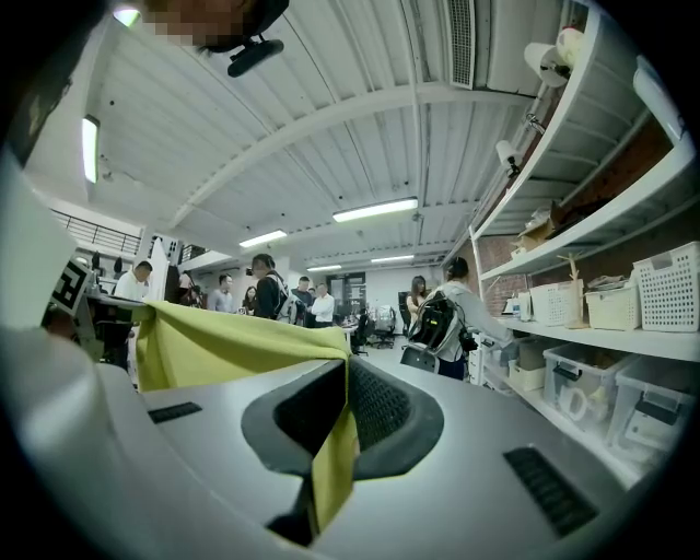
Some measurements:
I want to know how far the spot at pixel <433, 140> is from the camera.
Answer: From the viewpoint of this photo, the spot at pixel <433, 140> is 1.37 m away.
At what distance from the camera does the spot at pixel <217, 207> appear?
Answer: From the viewpoint of this photo, the spot at pixel <217, 207> is 2.29 m away.
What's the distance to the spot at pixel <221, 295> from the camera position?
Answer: Judging by eye, the spot at pixel <221, 295> is 2.18 m from the camera.
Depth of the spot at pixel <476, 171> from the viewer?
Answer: Looking through the camera, the spot at pixel <476, 171> is about 1.68 m away.
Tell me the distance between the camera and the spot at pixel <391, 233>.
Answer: The spot at pixel <391, 233> sits 3.72 m from the camera.
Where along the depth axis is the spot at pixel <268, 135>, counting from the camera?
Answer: Along the camera's viewing axis, the spot at pixel <268, 135> is 1.27 m out.
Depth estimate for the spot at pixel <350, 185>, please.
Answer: From the lens, the spot at pixel <350, 185> is about 2.16 m away.
